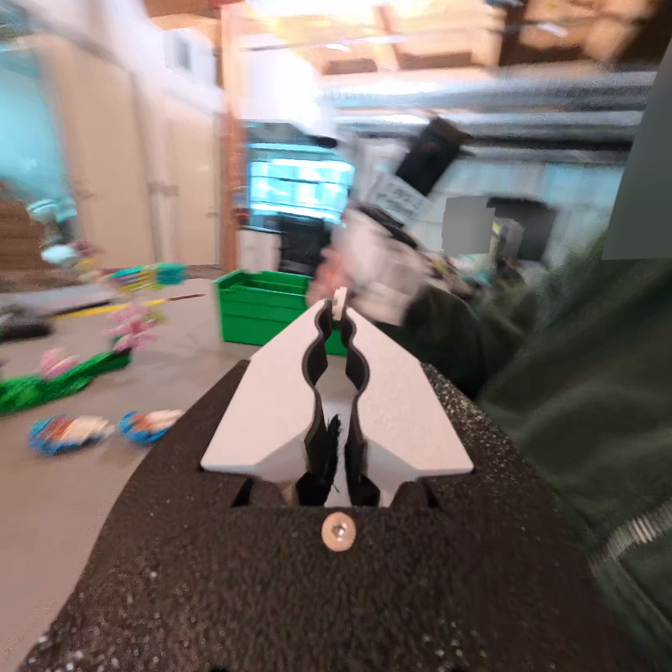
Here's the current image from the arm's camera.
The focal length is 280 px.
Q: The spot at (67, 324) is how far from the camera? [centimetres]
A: 46.1 centimetres
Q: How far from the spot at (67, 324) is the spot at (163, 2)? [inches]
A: 186.6 inches
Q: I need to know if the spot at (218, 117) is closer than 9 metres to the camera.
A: yep
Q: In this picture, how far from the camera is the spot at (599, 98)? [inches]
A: 133.3 inches
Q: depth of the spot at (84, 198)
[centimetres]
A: 329.0 centimetres
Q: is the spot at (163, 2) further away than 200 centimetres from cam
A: yep
